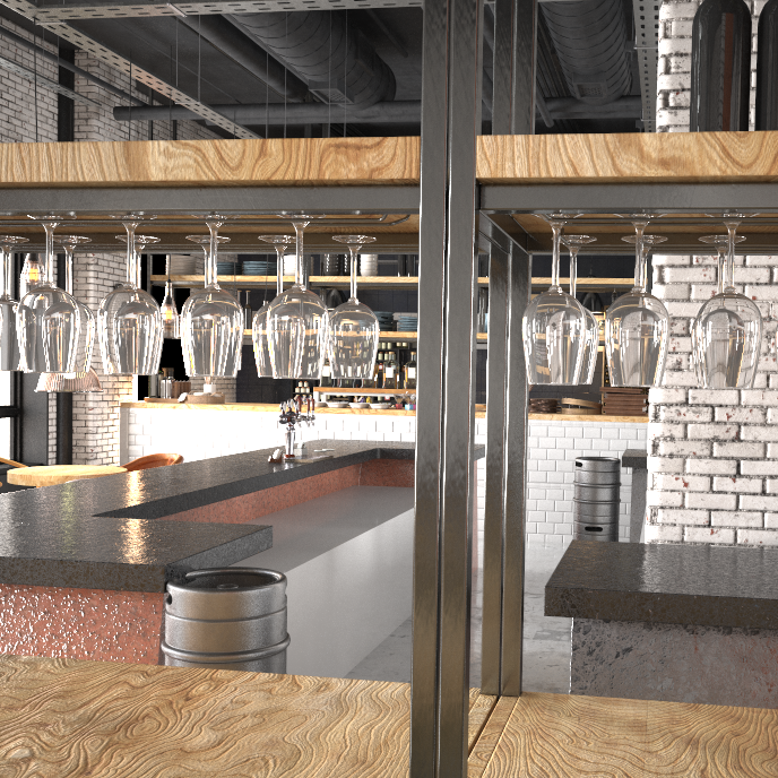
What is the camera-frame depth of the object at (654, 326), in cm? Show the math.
Opposite edges: (646, 234), (645, 386)
Real size across the line of sight ~ 27.6 cm
Apparent size = sqrt((646 - 645)**2 + (386 - 234)**2) = 152 px
Focal length ~ 1000 px
Depth = focal length * real size / apparent size = 1000 * 27.6 / 152 = 181.6 cm
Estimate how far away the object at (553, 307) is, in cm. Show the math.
Opposite edges: (555, 219), (553, 385)
Real size across the line of sight ~ 25.8 cm
Apparent size = sqrt((555 - 553)**2 + (385 - 219)**2) = 166 px
Depth = focal length * real size / apparent size = 1000 * 25.8 / 166 = 155.4 cm
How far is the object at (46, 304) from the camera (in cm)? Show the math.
Opposite edges: (49, 220), (49, 372)
Real size across the line of sight ~ 25.8 cm
Apparent size = 372 - 220 = 152 px
Depth = focal length * real size / apparent size = 1000 * 25.8 / 152 = 169.7 cm
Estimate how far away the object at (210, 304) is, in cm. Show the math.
Opposite edges: (210, 216), (209, 387)
Real size across the line of sight ~ 28.2 cm
Apparent size = sqrt((210 - 209)**2 + (387 - 216)**2) = 171 px
Depth = focal length * real size / apparent size = 1000 * 28.2 / 171 = 164.9 cm
